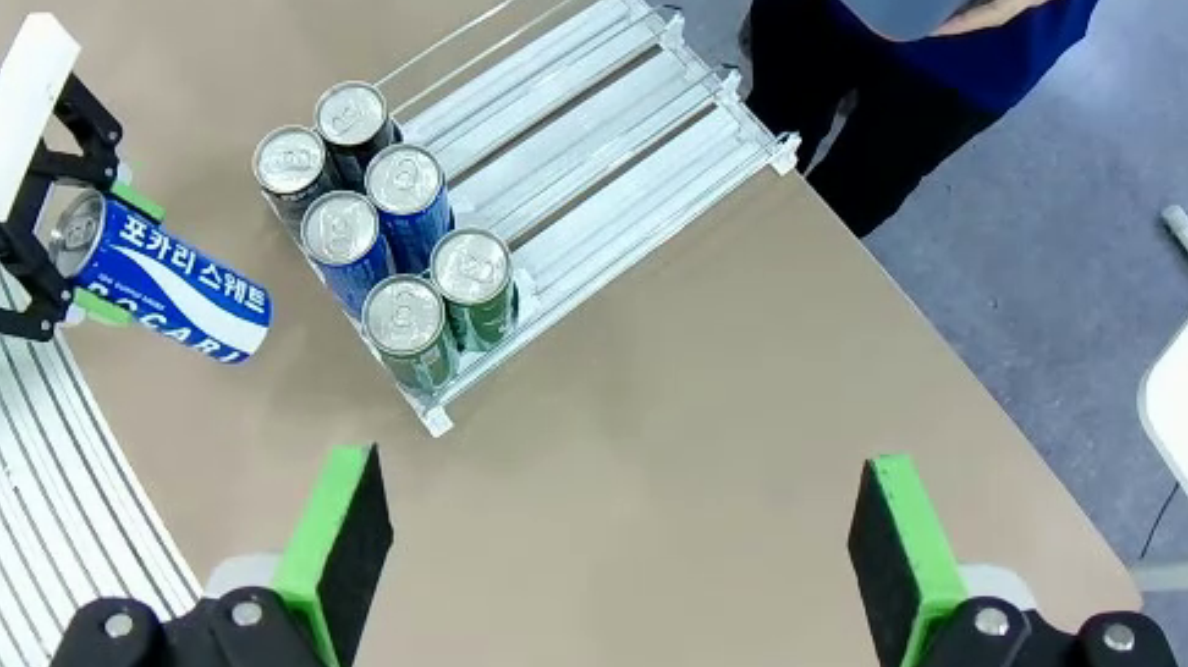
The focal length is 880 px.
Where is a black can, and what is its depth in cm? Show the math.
Position in the image: (353, 120)
Endpoints: (326, 148), (392, 121)
Span in the image = sqrt((392 - 326)^2 + (148 - 121)^2) = 71 px
Physical span: about 5.0 cm
Distance from the camera = focal length * physical span / span in the image = 880 * 5.0 / 71 = 62.0 cm
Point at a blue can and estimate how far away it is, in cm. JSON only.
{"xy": [113, 252], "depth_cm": 38.5}
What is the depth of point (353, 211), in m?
0.552
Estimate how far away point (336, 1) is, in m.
0.779
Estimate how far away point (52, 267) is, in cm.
36.0
